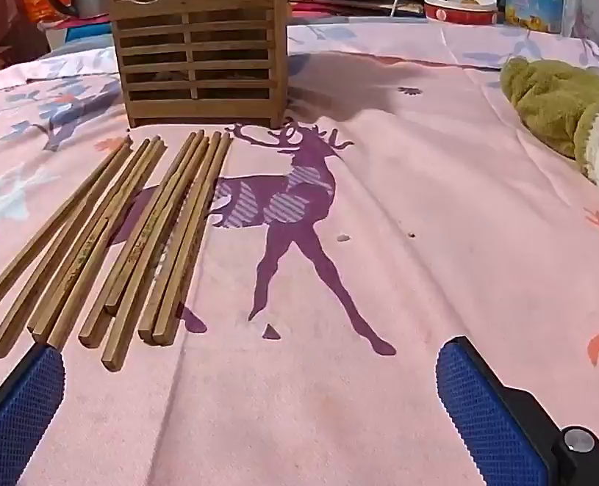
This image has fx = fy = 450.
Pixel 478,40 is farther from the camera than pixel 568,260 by 0.320 m.
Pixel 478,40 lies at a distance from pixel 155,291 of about 0.550 m.
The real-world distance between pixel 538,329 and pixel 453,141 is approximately 0.181 m.
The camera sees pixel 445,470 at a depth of 0.144 m.
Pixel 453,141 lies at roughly 0.329 m from the camera.
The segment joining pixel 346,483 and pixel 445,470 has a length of 0.036 m.
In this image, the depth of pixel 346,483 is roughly 0.143 m.
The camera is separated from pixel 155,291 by 0.216 m.
